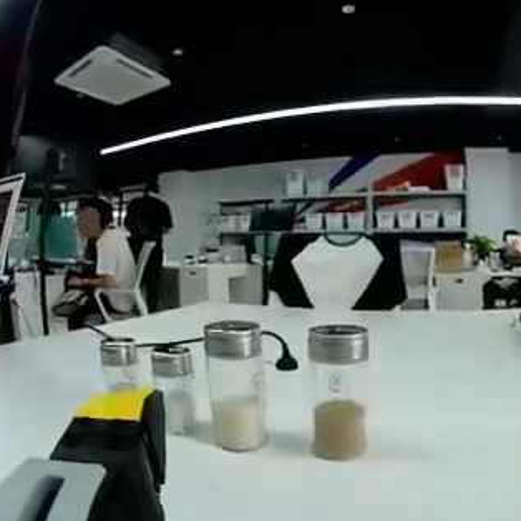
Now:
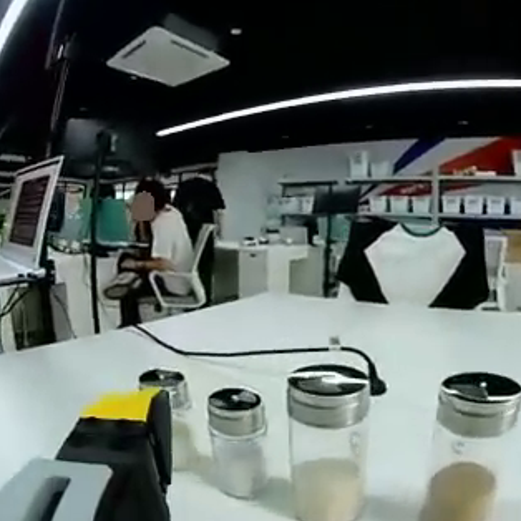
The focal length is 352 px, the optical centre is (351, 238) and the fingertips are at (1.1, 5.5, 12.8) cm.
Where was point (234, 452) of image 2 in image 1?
[171, 395]
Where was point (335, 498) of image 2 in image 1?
[244, 422]
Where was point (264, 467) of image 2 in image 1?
[193, 411]
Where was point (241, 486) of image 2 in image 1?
[176, 424]
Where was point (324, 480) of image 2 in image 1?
[234, 410]
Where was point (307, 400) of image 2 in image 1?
[216, 336]
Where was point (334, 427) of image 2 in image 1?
[238, 359]
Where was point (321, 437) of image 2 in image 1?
[230, 373]
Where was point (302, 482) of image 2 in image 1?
[219, 413]
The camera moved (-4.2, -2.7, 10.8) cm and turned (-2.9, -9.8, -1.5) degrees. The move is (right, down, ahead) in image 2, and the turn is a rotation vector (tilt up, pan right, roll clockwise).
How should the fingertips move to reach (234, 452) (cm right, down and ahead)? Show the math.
In image 1: (171, 395)
Lens distortion: too large to triangulate
Depth ≈ 21.4 cm
Right of the camera ≈ -8.6 cm
Down from the camera ≈ 15.8 cm
Offset = (right, down, depth) - fingertips = (-8.6, 15.8, 21.4) - (1.1, 5.5, 12.8) = (-9.7, 10.3, 8.6) cm
Between the fingers? no
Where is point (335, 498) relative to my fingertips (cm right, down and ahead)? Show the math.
In image 1: (244, 422)
Lens distortion: too large to triangulate
Depth ≈ 19.1 cm
Right of the camera ≈ -1.0 cm
Down from the camera ≈ 17.7 cm
Offset = (right, down, depth) - fingertips = (-1.0, 17.7, 19.1) - (1.1, 5.5, 12.8) = (-2.1, 12.2, 6.3) cm
Between the fingers? no
